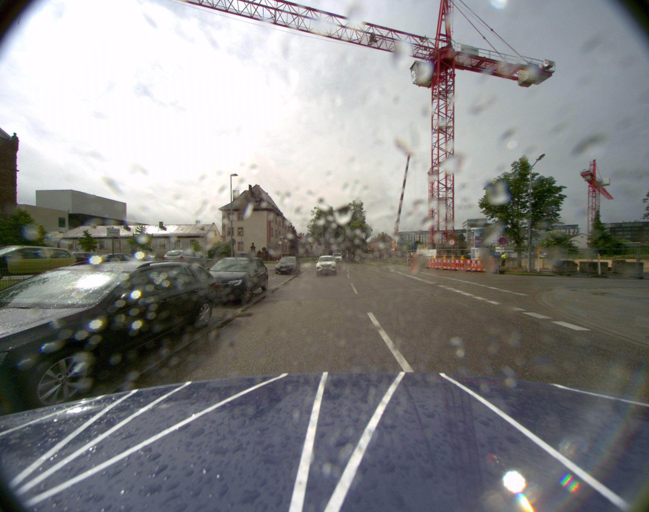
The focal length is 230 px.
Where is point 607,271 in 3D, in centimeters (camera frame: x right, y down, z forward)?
(2466, 114, 1993)

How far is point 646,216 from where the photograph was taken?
17.8m

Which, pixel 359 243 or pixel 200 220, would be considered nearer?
pixel 200 220

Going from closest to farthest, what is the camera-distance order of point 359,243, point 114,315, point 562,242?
1. point 114,315
2. point 562,242
3. point 359,243

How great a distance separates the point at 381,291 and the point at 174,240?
55.8 meters

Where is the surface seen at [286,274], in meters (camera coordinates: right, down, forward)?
(-3.41, 1.39, 19.56)

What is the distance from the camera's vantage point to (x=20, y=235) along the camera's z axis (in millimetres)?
27101

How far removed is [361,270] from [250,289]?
14.7 m

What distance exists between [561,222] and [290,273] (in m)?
21.4

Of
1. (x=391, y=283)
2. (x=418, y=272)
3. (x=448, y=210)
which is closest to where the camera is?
(x=391, y=283)

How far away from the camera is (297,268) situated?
63.2 feet

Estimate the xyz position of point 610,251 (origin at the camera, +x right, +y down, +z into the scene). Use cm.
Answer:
(4923, -116, 3937)

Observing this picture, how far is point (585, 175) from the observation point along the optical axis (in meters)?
75.8

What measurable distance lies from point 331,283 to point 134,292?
30.7 ft

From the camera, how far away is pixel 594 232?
40.2 meters

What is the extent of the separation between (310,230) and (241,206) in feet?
53.7

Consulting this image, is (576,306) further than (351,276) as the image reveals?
No

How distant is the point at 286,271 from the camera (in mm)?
18417

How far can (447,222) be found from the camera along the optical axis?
99.6 feet

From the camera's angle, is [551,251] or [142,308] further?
[551,251]

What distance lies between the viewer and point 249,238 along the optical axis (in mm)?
50738

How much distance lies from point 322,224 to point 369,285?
35823 millimetres

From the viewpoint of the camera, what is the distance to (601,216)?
40.1 meters
